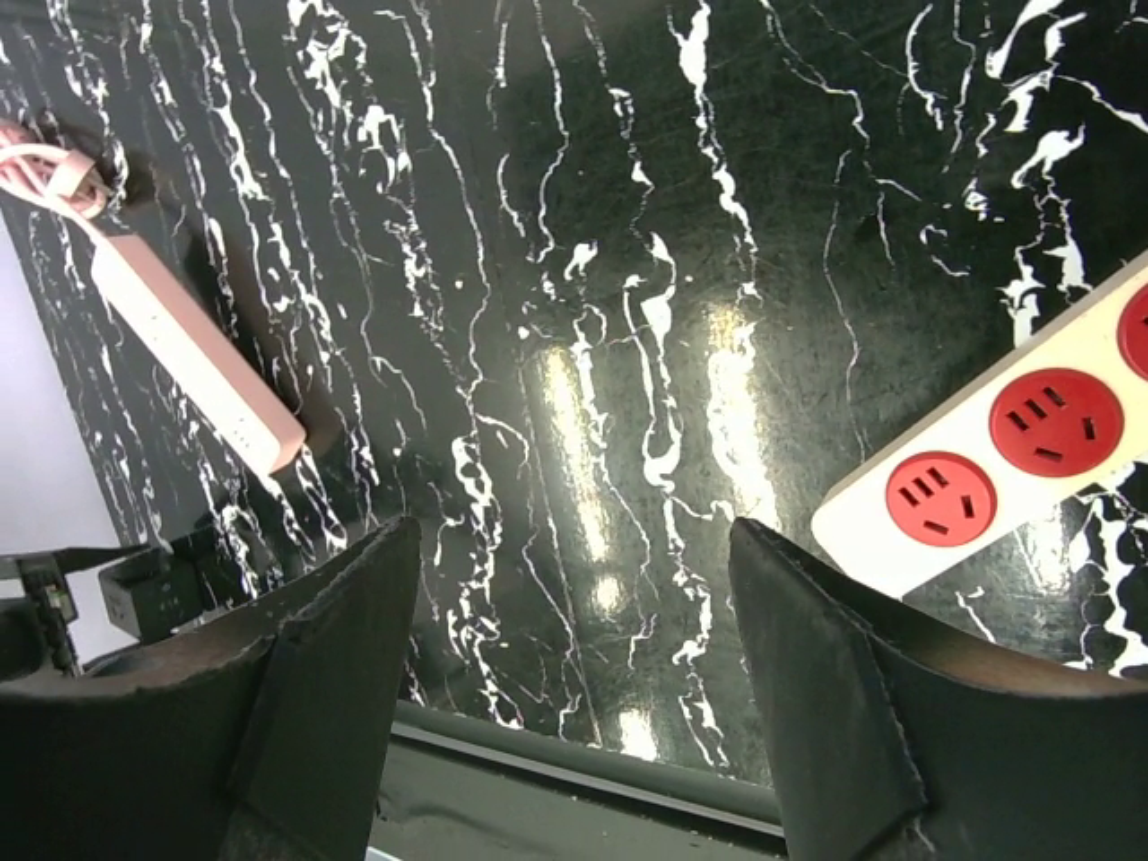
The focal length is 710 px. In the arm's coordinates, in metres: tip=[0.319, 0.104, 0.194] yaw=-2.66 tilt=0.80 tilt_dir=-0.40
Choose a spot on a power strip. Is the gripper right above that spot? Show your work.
Power strip: pixel (1053, 417)
Spot straight below the gripper: (816, 380)
Error right in the picture ≈ 0.085 m
Error up in the picture ≈ 0.002 m
Picture right, in the arm's axes = (cos(yaw), sin(yaw)) = (cos(-2.66), sin(-2.66)) = (-0.886, -0.463)
Picture up, in the arm's axes = (-sin(yaw), cos(yaw)) = (0.463, -0.886)
Move = error right · picture right + error up · picture up = 0.085 · (-0.886, -0.463) + 0.002 · (0.463, -0.886) = (-0.074, -0.041) m
New position = tip + move = (0.319, 0.104) + (-0.074, -0.041) = (0.245, 0.063) m
Length of the move = √((-0.074)² + (-0.041)²) = 0.085 m
Lined up (within 0.02 m)? 0.085 ≥ 0.02, so no
